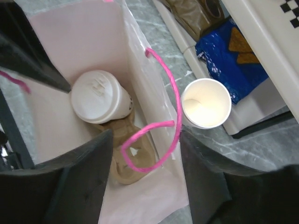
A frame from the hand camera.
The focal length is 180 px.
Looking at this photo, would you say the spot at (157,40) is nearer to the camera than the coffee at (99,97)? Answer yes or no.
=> no
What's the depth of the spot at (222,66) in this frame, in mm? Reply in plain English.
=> The camera sees the spot at (222,66) at a depth of 394 millimeters.
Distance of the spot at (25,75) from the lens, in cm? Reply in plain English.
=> The spot at (25,75) sits 13.3 centimeters from the camera.
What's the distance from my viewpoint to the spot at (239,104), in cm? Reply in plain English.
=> In this image, the depth of the spot at (239,104) is roughly 42.5 centimeters.
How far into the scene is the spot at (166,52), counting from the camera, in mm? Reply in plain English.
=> The spot at (166,52) has a depth from the camera of 466 millimeters.
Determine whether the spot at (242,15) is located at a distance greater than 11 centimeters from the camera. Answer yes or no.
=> yes
